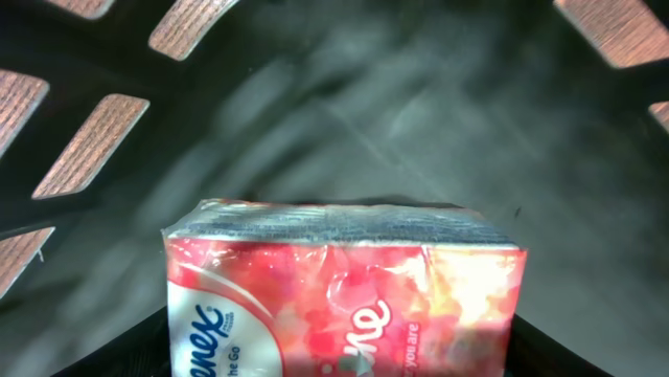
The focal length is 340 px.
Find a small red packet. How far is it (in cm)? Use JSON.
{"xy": [328, 291], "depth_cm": 6.1}
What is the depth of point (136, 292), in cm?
9.9
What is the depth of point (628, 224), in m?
0.097
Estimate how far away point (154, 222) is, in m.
0.094
